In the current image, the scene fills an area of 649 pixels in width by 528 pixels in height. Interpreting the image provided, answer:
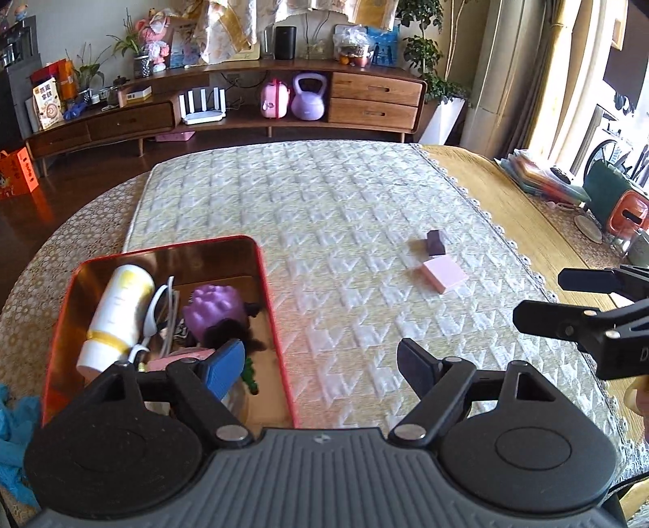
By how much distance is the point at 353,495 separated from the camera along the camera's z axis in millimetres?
41

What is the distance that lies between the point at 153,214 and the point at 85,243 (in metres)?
0.11

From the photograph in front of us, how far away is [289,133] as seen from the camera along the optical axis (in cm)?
163.5

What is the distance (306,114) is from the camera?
146.3 cm

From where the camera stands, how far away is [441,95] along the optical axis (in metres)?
1.38

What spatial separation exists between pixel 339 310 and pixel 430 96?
5.293 feet

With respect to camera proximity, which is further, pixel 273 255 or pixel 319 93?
pixel 319 93

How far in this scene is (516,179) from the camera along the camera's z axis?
547 mm

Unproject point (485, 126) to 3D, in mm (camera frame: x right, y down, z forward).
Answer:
(999, -882, 1505)

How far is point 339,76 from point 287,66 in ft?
0.90

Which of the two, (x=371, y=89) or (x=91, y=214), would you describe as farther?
(x=371, y=89)

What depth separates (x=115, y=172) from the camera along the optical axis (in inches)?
53.63

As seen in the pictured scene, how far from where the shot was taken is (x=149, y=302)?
0.24 m

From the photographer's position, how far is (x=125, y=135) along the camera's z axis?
133.4 centimetres

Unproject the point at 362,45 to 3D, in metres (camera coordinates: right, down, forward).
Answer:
(0.217, -1.194, 1.279)

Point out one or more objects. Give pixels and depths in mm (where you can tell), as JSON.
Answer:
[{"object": "quilted table cover", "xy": [325, 211], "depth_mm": 397}, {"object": "purple toy", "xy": [215, 311], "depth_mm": 216}, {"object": "white bottle", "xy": [116, 313], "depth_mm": 204}, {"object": "red tin", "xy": [280, 345]}]

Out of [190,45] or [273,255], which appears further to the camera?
[190,45]

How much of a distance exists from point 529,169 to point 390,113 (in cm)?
115.6
